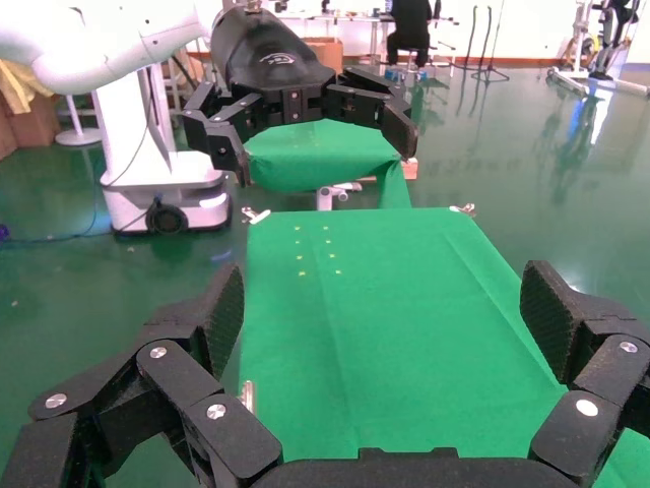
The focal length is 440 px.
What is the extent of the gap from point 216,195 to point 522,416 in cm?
162.4

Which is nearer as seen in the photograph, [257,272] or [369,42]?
[257,272]

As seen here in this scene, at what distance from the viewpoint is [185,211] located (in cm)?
197.7

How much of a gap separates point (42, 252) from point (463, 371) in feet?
6.19

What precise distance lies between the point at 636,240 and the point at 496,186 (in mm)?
758

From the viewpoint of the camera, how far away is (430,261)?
35.61 inches

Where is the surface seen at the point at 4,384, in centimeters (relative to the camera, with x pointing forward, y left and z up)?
(133.9, 92.9, -41.0)

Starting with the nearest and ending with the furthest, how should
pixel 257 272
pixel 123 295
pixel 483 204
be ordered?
pixel 257 272
pixel 123 295
pixel 483 204

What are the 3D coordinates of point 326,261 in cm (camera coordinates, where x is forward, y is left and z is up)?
(92.7, -0.5, -3.7)

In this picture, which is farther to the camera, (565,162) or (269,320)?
(565,162)

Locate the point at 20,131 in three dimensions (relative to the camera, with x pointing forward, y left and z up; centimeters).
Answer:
(302.7, 198.4, 73.4)

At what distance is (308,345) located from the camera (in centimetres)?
73.4

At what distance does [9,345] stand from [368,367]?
133.6cm

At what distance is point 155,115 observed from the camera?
6.126 ft

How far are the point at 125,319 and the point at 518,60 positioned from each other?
15.278 ft

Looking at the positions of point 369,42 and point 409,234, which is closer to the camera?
point 409,234

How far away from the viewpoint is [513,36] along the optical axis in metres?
4.47

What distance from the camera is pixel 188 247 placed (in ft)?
6.24

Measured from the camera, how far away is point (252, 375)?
0.68 m

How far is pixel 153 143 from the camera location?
1844 mm

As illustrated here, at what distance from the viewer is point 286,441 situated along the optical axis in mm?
589

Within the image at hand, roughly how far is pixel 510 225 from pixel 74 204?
2.16 meters

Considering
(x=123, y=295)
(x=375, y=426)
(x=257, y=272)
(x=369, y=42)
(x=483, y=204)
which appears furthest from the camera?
(x=369, y=42)
